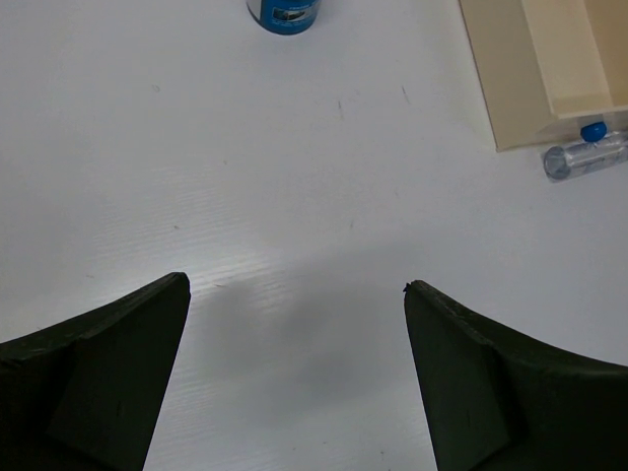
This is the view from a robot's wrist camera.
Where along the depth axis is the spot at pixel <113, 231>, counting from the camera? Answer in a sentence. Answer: From the viewpoint of this photo, the spot at pixel <113, 231> is 11.8 inches away.
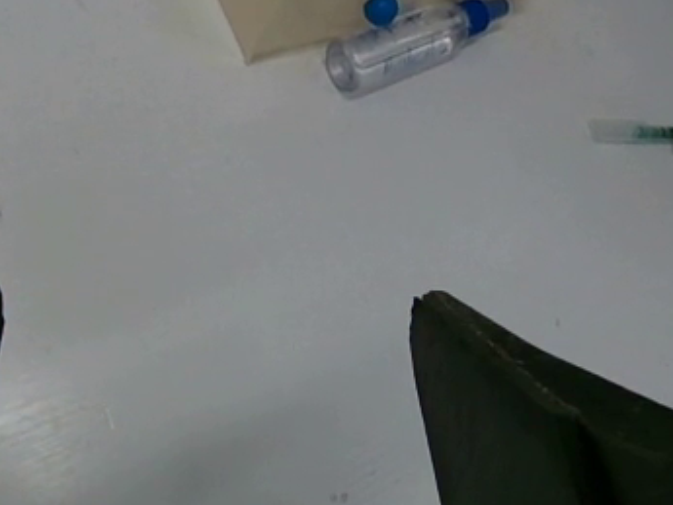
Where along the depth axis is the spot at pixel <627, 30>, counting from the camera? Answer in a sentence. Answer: From the viewpoint of this photo, the spot at pixel <627, 30> is 21.7 inches away.
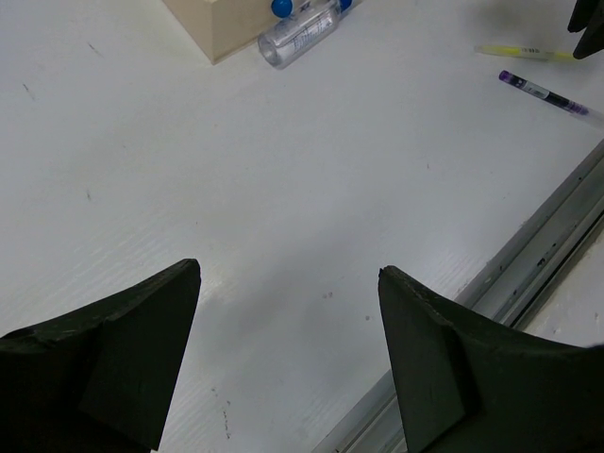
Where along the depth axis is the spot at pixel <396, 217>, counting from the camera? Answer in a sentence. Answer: From the viewpoint of this photo, the spot at pixel <396, 217> is 13.7 inches away.
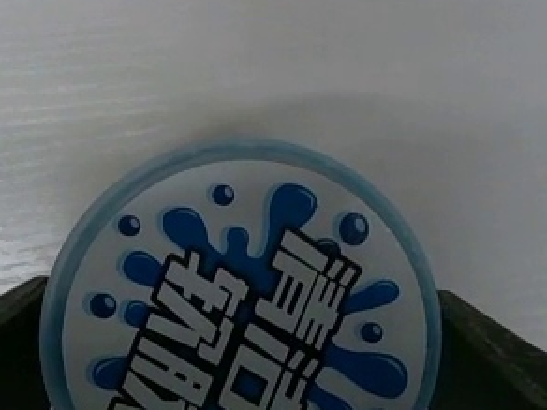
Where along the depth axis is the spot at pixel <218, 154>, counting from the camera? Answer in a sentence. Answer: From the viewpoint of this photo, the spot at pixel <218, 154> is 4.8 inches away.
